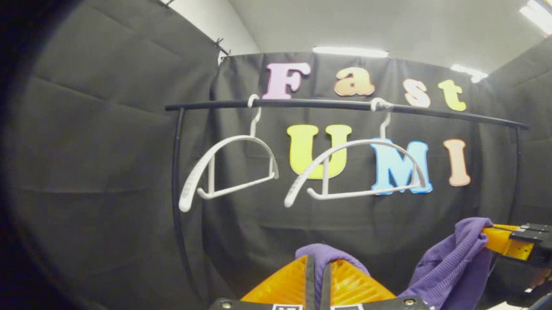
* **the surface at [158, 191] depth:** 92.8 cm
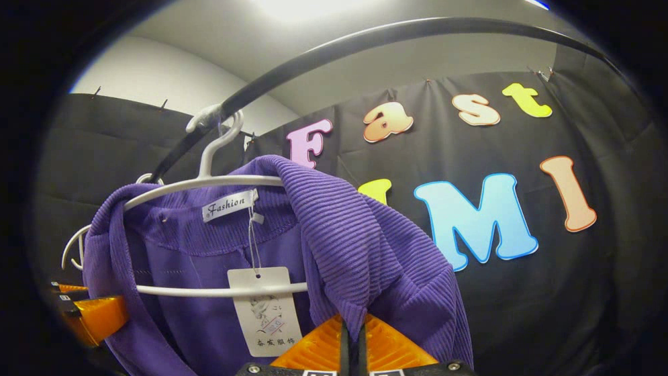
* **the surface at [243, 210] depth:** 15.4 cm
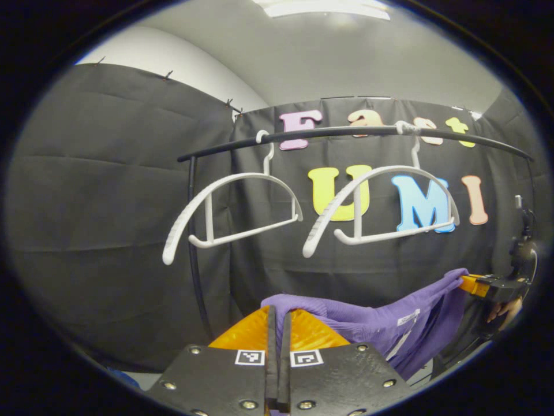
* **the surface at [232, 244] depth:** 103.7 cm
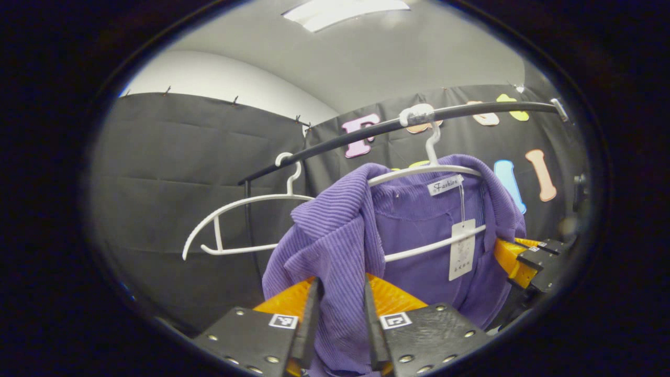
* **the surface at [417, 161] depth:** 84.0 cm
